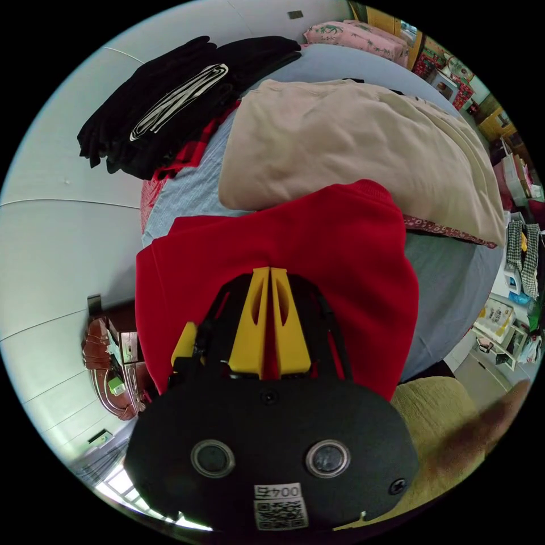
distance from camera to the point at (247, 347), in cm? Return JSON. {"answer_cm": 6.6}
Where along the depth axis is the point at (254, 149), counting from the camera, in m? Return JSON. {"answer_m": 0.171}
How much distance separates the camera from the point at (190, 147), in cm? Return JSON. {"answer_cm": 29.6}
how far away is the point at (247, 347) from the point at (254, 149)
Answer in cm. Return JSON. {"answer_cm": 23.0}
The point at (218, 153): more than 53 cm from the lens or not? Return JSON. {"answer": false}
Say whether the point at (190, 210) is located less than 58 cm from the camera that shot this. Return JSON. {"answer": true}
